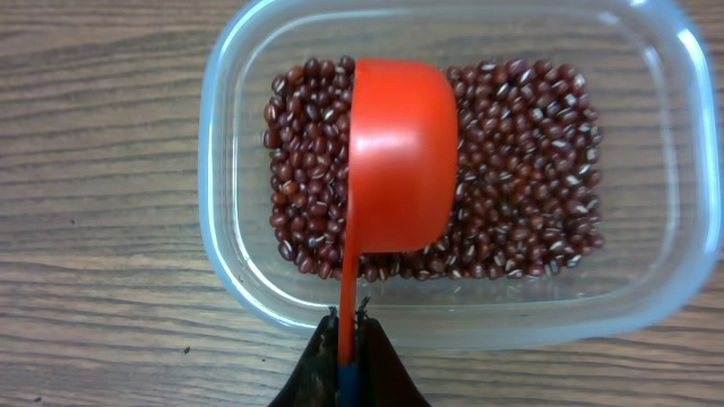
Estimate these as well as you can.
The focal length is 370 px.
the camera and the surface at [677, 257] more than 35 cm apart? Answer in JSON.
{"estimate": false}
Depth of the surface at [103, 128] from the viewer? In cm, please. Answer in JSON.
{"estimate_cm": 19.1}
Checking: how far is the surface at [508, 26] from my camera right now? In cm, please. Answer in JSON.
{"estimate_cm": 19.2}
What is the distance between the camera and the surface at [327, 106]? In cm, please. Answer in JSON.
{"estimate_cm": 14.7}
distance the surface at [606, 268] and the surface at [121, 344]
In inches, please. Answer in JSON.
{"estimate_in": 9.6}
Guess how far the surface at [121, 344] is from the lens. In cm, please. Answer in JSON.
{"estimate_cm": 18.1}
